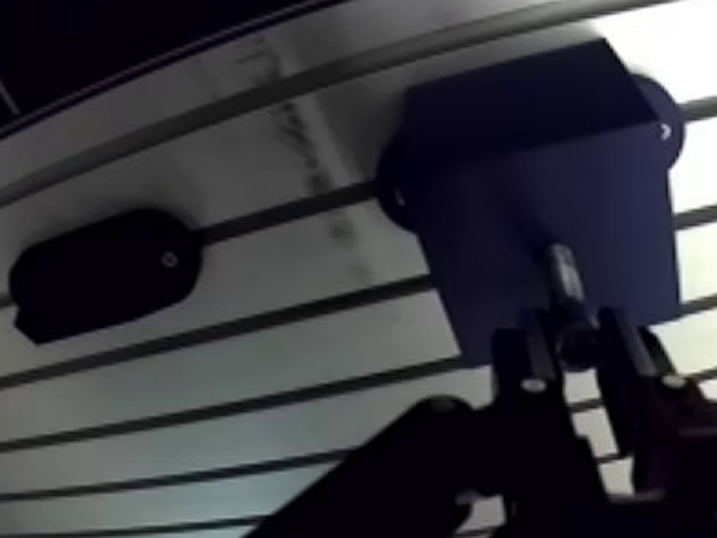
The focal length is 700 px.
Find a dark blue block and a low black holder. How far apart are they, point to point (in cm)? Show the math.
Dark blue block: at (546, 174), depth ≈ 19.0 cm
Low black holder: at (104, 274), depth ≈ 27.6 cm
Offset across the image ≈ 17.7 cm
Depth offset = 27.6 − 19.0 = 8.6 cm
Total distance = √(offset across the image² + depth offset²) = √(17.7² + 8.6²) = 19.7 cm
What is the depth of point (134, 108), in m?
0.245
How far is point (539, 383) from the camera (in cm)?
13.7
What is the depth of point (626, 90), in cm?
19.9
